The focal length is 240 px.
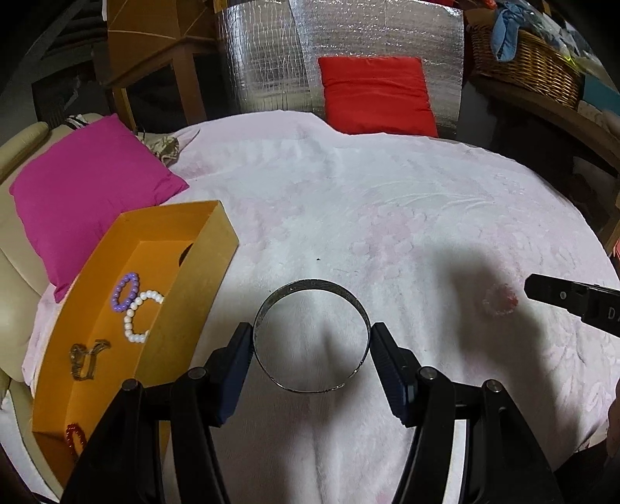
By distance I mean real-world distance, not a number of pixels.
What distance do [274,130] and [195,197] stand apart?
26.8 centimetres

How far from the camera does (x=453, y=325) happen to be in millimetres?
178

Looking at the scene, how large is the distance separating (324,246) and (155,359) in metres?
0.203

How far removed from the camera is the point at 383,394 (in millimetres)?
153

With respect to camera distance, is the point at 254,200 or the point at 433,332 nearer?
the point at 433,332

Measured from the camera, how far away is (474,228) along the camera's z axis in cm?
25.5

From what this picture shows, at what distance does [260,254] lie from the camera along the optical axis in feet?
0.873

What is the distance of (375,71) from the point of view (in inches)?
24.61

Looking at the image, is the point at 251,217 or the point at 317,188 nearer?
the point at 251,217

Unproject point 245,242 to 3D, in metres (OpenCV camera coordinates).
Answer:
(-0.077, -0.030, 0.282)

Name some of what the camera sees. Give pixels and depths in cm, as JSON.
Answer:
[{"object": "orange box", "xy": [186, 306], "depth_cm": 18.4}, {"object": "pale pink bed cover", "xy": [388, 202], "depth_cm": 30.8}]

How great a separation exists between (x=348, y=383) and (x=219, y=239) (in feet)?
0.591

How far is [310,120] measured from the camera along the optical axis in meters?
0.542

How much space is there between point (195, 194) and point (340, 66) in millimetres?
730

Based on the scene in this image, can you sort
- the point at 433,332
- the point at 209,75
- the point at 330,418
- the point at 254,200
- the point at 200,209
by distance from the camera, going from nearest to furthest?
the point at 330,418 < the point at 433,332 < the point at 200,209 < the point at 254,200 < the point at 209,75

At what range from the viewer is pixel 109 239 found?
0.248 meters

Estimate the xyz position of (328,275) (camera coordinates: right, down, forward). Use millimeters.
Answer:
(19, 9, 236)

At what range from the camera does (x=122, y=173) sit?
35.4cm
